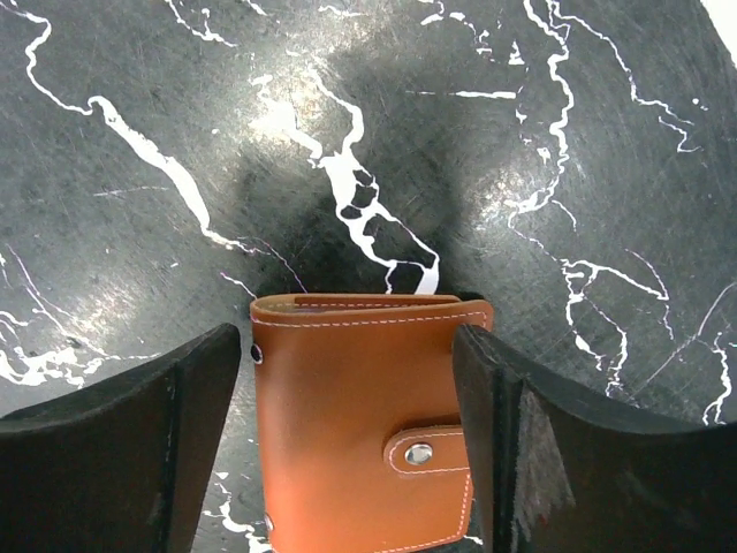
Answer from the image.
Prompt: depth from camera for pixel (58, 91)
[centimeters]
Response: 13.0

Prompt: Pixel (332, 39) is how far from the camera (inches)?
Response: 5.0

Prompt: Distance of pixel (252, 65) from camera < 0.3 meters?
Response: Yes.

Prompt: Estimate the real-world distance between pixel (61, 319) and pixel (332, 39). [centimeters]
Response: 13.1

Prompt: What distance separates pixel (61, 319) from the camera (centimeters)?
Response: 15.7

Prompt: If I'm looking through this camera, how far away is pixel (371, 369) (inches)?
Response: 5.7

